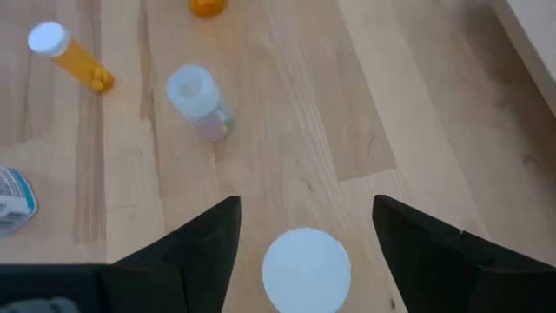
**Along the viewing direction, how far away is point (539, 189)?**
~8.1 inches

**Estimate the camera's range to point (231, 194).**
~8.7 inches

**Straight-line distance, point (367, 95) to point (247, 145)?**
~4.4 inches

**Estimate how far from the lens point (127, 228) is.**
~8.6 inches

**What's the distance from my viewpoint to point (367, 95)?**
~9.4 inches

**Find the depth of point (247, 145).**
~9.1 inches

